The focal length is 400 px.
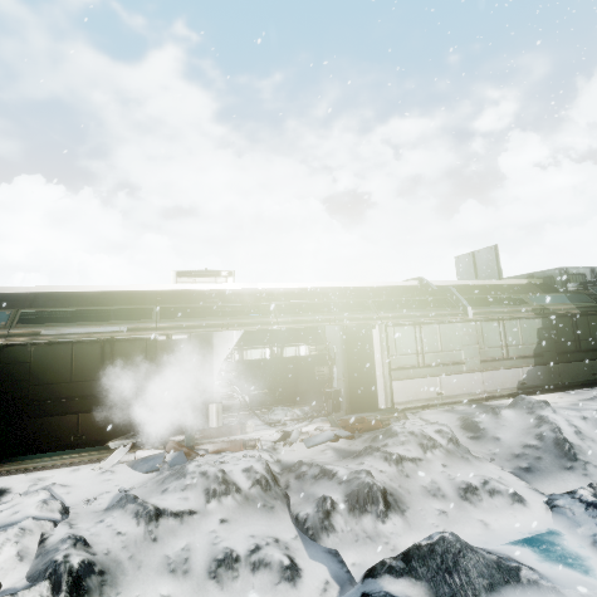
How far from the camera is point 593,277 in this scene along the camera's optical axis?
19.4 metres

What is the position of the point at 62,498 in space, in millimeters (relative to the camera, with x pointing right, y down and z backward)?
(-4549, 3836, -8138)

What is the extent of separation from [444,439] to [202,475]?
5.72 metres

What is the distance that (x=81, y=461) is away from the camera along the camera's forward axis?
32.0 feet

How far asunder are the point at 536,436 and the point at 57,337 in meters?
12.6

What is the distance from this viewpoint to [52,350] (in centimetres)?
1041

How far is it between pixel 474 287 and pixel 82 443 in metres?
15.9

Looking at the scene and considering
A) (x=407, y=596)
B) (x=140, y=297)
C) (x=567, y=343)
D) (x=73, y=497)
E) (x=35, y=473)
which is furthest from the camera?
(x=567, y=343)

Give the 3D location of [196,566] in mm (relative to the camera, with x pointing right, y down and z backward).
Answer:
(-1471, 3867, -6177)

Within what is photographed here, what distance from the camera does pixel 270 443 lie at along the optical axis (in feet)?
35.7

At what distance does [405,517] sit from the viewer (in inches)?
298

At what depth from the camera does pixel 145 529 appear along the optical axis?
6.58 metres

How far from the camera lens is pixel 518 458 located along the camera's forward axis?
9941 millimetres

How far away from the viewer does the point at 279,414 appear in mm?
12681

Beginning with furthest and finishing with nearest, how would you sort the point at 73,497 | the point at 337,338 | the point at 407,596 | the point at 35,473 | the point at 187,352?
1. the point at 337,338
2. the point at 187,352
3. the point at 35,473
4. the point at 73,497
5. the point at 407,596

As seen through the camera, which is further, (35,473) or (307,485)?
(35,473)

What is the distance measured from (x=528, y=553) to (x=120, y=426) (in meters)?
9.25

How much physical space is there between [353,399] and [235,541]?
22.8ft

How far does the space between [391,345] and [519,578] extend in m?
7.77

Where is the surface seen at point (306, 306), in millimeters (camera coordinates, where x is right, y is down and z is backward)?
(354, 339, -18442)

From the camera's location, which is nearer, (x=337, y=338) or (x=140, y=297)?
(x=337, y=338)

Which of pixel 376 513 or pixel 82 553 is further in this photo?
pixel 376 513

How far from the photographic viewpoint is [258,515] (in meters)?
7.33
